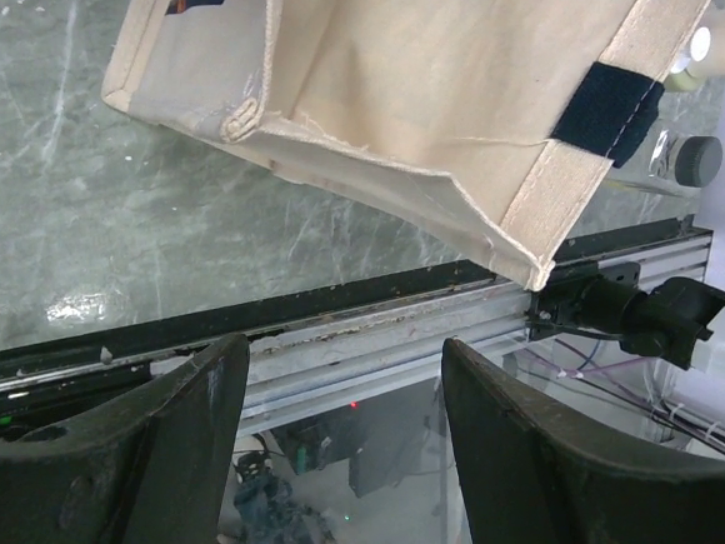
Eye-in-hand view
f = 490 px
The depth at the surface at (274, 81) is 345 mm.
The range from the camera to the surface at (353, 352) is 459 mm.
Of the surface at (501, 209) and the surface at (80, 349), the one farther from the camera is the surface at (80, 349).
